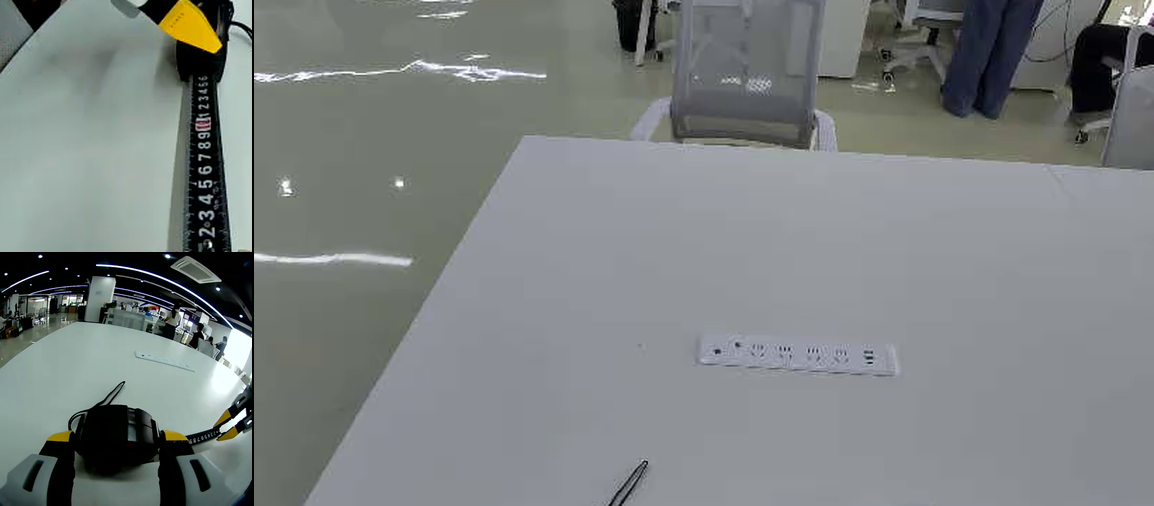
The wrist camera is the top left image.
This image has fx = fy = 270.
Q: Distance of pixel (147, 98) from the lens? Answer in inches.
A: 9.4 in
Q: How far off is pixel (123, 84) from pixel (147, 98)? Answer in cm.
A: 3.2 cm
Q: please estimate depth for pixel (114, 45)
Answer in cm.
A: 31.2 cm
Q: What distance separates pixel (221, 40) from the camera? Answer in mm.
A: 213 mm
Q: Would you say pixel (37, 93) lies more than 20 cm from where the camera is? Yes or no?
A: yes
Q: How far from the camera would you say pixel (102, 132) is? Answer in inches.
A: 8.7 in
